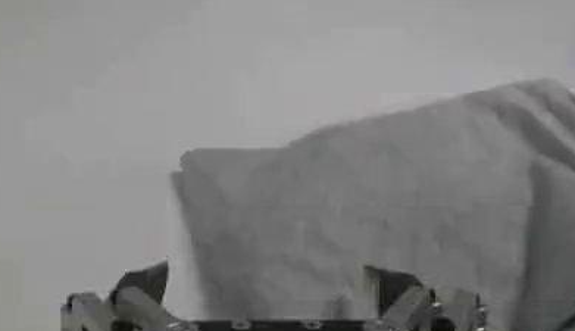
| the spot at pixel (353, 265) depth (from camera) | 283mm |
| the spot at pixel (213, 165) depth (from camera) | 323mm |
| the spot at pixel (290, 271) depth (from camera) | 271mm |
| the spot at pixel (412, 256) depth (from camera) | 295mm |
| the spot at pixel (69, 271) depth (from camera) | 250mm |
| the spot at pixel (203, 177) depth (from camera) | 313mm |
